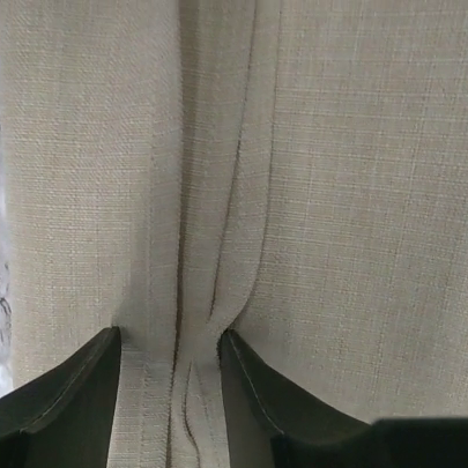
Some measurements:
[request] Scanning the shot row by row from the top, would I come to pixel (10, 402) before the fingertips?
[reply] no
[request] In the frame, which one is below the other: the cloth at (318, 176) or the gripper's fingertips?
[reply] the gripper's fingertips
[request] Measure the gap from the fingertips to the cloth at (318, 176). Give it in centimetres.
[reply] roughly 7.0 cm
